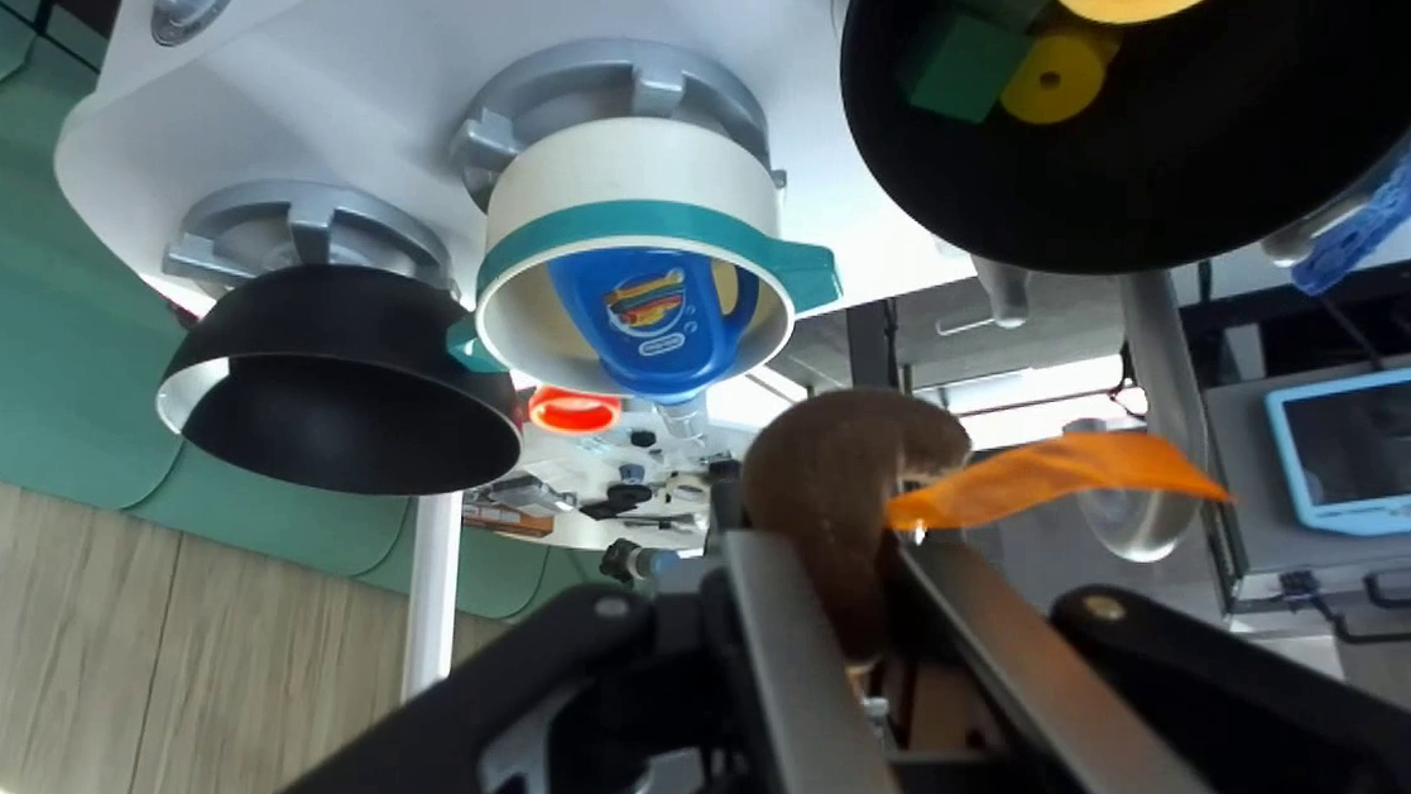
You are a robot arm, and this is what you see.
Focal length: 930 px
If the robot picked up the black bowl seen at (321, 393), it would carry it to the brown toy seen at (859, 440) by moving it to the right in the frame.
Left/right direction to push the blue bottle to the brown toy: right.
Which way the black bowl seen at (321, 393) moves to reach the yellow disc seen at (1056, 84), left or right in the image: right.
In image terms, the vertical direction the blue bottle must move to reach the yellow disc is up.
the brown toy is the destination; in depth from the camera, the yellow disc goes closer
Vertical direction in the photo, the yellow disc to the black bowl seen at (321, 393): down.
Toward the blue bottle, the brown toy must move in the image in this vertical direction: up.
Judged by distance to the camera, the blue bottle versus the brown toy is farther.
